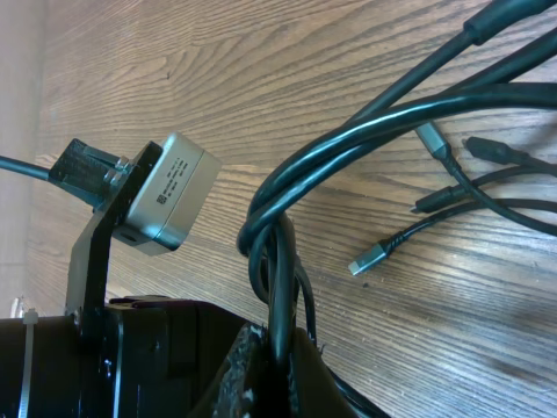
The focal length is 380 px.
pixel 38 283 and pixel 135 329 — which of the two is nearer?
pixel 135 329

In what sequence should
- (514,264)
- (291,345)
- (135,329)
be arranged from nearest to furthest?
(291,345) < (135,329) < (514,264)

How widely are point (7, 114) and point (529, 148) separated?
0.854 metres

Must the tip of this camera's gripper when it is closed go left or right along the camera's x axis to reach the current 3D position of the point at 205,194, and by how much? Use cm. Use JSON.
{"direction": "left", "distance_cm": 3.0}

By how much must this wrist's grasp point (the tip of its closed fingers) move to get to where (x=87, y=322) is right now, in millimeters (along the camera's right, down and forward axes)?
(-62, 2, 25)

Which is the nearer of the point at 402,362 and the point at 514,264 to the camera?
the point at 514,264

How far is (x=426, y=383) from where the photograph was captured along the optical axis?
0.222 metres

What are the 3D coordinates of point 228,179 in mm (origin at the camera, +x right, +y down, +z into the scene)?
(-47, -27, 351)

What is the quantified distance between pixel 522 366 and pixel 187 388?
0.562ft

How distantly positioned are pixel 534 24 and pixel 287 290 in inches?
7.96

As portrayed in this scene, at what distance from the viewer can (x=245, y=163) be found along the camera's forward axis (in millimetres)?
336

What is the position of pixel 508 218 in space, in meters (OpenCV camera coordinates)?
(0.122, 0.005, 0.196)

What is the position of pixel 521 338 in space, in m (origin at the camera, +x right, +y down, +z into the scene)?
(0.125, 0.067, 0.190)

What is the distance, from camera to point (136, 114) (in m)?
0.475

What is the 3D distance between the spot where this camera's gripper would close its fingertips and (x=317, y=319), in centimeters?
18.9

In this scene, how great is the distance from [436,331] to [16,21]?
0.895 meters

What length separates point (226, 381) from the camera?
2.59 inches

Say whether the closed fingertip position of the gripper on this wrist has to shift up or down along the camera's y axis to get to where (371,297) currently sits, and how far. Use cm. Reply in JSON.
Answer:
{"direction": "down", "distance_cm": 2.4}

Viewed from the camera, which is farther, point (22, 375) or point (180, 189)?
point (180, 189)

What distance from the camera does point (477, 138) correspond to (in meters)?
0.208

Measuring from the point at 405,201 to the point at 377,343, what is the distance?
0.307ft

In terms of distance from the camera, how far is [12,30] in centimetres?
72.0

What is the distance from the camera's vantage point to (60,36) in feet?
2.247

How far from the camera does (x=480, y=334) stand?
20.3 cm

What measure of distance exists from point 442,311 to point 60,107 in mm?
700

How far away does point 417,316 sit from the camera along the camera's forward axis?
0.227 metres

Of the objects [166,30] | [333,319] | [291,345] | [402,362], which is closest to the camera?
[291,345]
